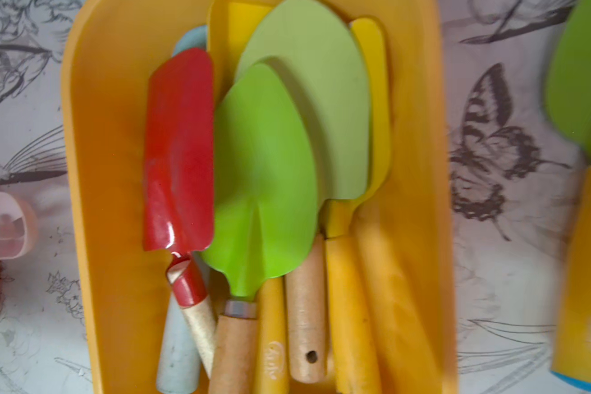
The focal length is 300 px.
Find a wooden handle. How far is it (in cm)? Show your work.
Position in the image: (306, 288)
Opposite edges: (304, 260), (309, 382)
Span in the image = sqrt((309 - 304)^2 + (382 - 260)^2) = 122 px
Real span: about 6.4 cm
Depth = focal length * real span / span in the image = 300 * 6.4 / 122 = 15.7 cm
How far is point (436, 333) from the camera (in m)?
0.122
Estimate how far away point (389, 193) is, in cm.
16.3
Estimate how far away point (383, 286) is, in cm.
16.8
